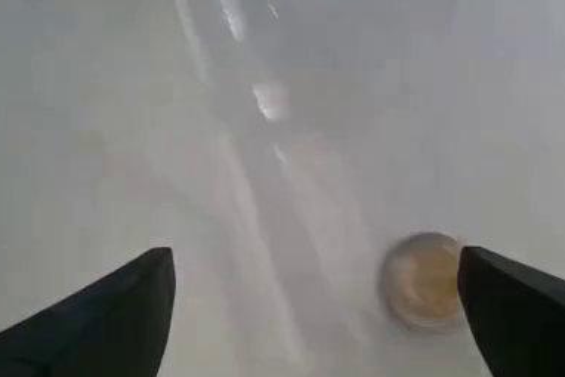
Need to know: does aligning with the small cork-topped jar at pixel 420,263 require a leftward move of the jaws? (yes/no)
No

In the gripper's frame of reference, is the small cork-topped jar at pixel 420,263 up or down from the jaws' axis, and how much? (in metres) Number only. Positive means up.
-0.066

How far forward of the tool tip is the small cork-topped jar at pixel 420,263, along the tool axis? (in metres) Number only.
0.116

